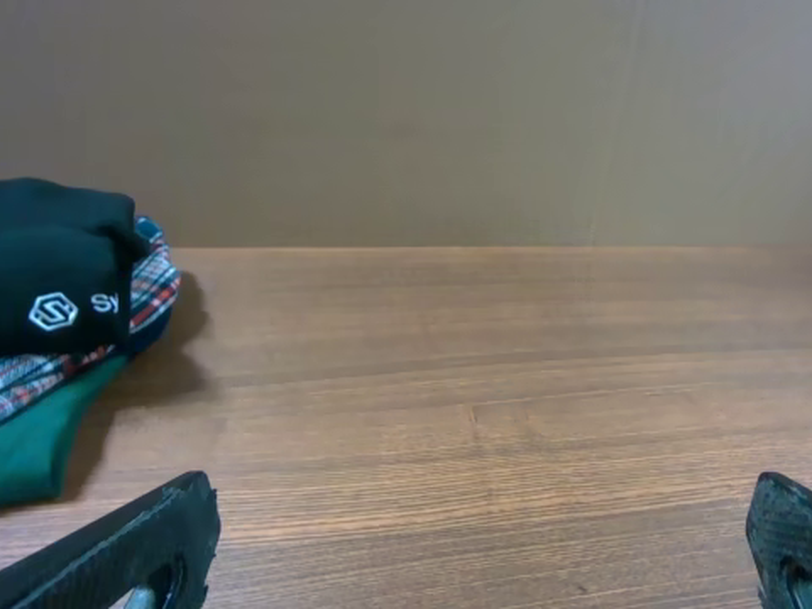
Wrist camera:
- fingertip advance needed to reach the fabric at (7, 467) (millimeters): 142
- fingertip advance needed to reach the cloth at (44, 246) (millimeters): 248
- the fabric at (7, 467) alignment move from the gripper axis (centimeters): left 24.6 and down 12.5
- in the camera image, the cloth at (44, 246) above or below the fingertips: above
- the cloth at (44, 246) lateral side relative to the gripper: left
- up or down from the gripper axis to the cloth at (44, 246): down
